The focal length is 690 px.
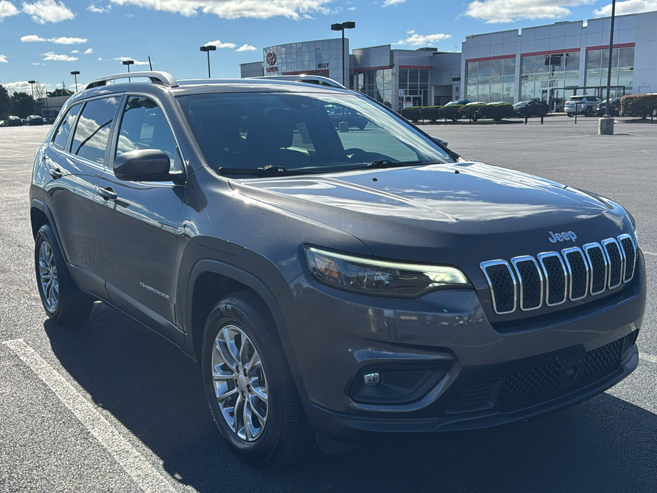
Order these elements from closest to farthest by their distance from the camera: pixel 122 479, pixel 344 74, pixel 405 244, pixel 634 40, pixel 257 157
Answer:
pixel 405 244 → pixel 122 479 → pixel 257 157 → pixel 344 74 → pixel 634 40

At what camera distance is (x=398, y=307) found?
2.59 m

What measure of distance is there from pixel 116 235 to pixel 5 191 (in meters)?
12.0

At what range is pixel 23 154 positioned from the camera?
92.9 ft

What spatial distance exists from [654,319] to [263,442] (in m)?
3.54

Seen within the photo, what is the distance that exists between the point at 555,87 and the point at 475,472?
69.4 meters

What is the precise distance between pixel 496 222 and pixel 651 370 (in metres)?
2.15

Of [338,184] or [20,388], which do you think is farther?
[20,388]

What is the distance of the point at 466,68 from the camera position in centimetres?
7379

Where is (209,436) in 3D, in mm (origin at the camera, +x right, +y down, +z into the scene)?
(-622, 993, 3617)

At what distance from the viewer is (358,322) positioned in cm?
261

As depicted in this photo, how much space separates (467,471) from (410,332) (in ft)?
3.21

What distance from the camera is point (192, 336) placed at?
3.57 meters

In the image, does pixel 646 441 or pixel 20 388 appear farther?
pixel 20 388

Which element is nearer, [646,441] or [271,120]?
[646,441]

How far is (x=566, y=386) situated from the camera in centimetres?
295

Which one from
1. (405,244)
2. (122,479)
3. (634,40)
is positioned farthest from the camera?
(634,40)

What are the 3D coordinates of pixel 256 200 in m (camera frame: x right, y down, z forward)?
(-0.33, -0.21, 3.18)

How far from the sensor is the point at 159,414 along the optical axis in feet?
12.7

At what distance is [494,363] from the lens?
2639 millimetres

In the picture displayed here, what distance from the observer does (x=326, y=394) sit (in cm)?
273

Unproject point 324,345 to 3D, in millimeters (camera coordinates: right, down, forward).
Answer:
(-13, 389, 2691)

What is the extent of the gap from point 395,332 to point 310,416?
0.55m
